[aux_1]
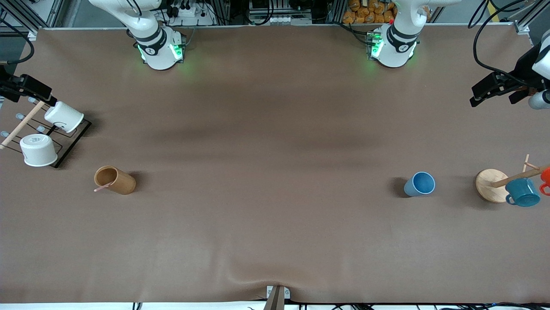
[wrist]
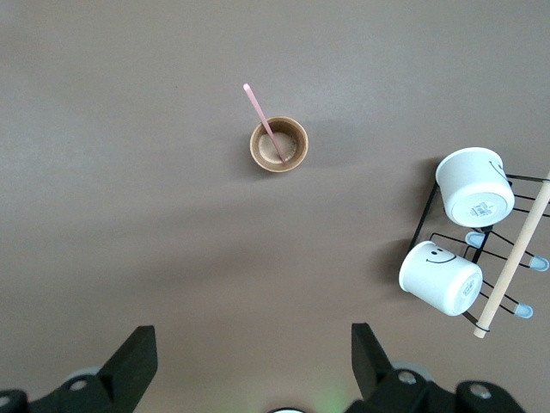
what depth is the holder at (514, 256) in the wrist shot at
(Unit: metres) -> 0.451 metres.
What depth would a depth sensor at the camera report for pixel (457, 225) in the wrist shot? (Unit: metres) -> 0.608 metres.
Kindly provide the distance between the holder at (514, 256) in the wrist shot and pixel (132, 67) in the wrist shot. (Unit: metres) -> 0.660 metres.
